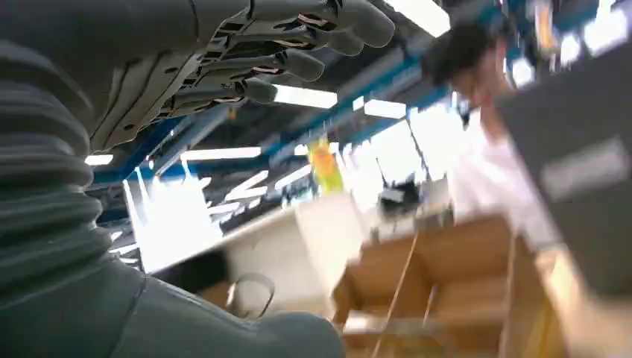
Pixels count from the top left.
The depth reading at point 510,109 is 0.344 metres.
